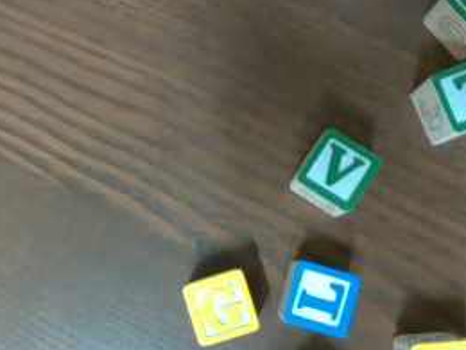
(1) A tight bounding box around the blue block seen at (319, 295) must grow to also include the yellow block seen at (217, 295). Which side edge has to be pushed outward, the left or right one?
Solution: left
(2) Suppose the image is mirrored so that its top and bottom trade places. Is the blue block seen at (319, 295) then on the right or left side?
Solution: right
